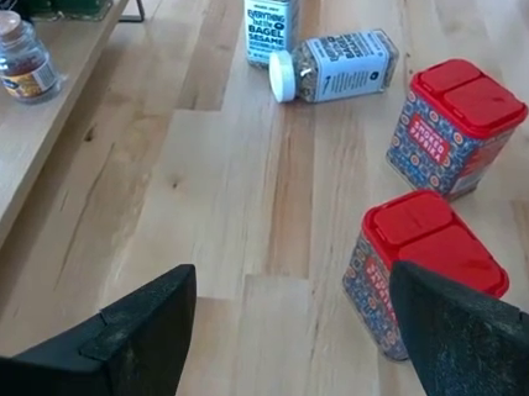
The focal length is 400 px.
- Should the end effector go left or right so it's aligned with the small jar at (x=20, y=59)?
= left
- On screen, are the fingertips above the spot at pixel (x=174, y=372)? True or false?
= true
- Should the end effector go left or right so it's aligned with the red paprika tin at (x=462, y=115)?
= right
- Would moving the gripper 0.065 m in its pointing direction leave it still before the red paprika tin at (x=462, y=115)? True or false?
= true
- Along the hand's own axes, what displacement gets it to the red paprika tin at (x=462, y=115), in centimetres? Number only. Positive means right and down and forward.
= 12.0, -2.7, 15.6
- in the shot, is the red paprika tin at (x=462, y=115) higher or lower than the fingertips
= higher
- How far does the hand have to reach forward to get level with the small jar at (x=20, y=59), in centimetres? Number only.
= 21.6
